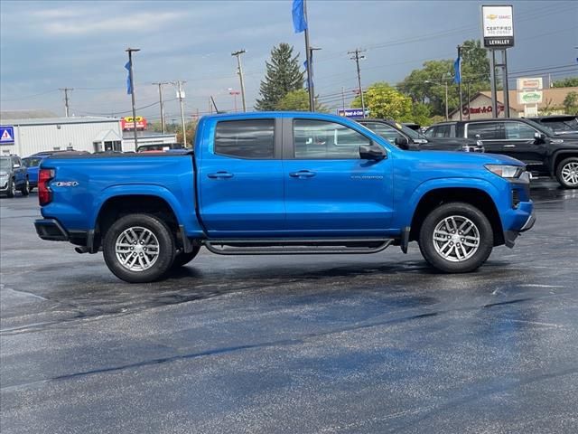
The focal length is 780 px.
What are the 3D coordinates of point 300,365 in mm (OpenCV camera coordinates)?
(86, 1126, 5910)

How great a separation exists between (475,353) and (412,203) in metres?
3.27

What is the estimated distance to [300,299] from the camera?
820 centimetres

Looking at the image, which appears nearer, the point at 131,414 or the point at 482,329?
the point at 131,414

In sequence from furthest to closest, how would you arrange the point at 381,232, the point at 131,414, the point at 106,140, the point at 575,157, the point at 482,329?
the point at 106,140 → the point at 575,157 → the point at 381,232 → the point at 482,329 → the point at 131,414

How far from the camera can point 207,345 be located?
6602 mm

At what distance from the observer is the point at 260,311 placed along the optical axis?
7742 mm

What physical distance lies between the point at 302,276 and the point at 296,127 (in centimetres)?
183

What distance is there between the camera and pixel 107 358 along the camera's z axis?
6.43 m

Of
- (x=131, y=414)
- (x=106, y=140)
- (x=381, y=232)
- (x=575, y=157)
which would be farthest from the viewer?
(x=106, y=140)

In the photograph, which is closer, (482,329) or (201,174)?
(482,329)

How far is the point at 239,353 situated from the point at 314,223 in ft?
9.96

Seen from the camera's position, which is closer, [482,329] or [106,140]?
[482,329]

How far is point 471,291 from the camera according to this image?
26.5 feet

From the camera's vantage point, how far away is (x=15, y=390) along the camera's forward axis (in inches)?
229

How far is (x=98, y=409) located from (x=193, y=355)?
47.8 inches

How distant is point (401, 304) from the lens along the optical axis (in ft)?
25.2

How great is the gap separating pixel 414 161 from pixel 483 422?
15.7 feet

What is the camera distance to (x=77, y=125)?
75.7 metres

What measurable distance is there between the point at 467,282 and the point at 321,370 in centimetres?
331

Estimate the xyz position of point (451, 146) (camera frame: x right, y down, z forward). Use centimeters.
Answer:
(385, -168, 1852)

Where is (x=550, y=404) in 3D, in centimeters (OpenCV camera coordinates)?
(160, 115, 478)

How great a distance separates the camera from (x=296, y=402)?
16.8 feet
